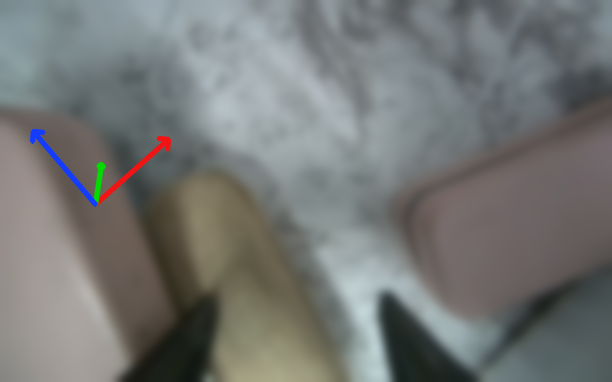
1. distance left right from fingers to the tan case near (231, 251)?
left: 3.3 centimeters
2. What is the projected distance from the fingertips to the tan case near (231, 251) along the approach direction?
1.6 centimeters
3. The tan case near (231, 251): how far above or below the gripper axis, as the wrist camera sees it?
up: 1.6 centimeters
